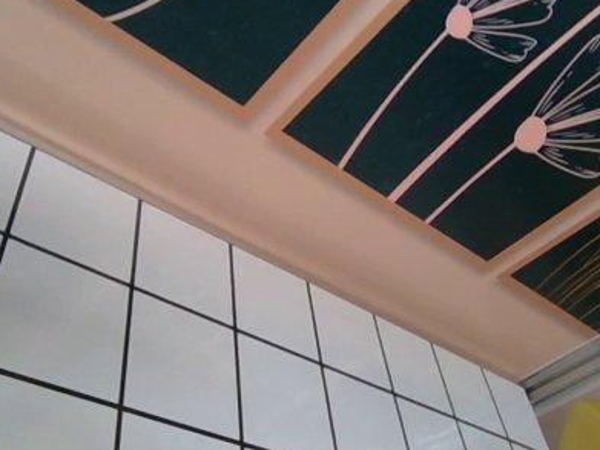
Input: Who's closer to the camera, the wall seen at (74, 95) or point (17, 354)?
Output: Looks like point (17, 354).
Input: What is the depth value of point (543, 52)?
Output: It's roughly 51.9 centimeters from the lens.
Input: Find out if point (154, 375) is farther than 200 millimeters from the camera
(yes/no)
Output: yes
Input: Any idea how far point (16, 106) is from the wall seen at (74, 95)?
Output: Straight line: 4.9 centimeters.
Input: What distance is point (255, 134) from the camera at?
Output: About 53.7 centimeters.
